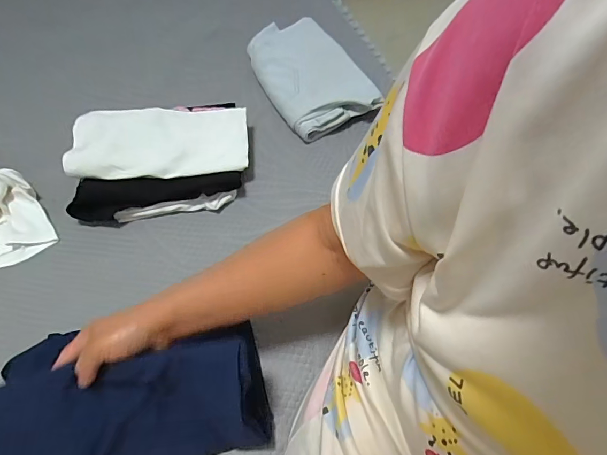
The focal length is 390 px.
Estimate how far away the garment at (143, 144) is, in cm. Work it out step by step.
Edges: (62, 155), (248, 152)
Real size ~ 30.3 cm
Size in pixels = sqrt((248 - 62)**2 + (155 - 152)**2) = 186 px
Depth = focal length * real size / size in pixels = 390 * 30.3 / 186 = 63.5 cm
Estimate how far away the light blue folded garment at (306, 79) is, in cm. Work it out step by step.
Edges: (270, 24), (346, 122)
Real size ~ 23.9 cm
Size in pixels = sqrt((346 - 270)**2 + (122 - 24)**2) = 124 px
Depth = focal length * real size / size in pixels = 390 * 23.9 / 124 = 75.2 cm
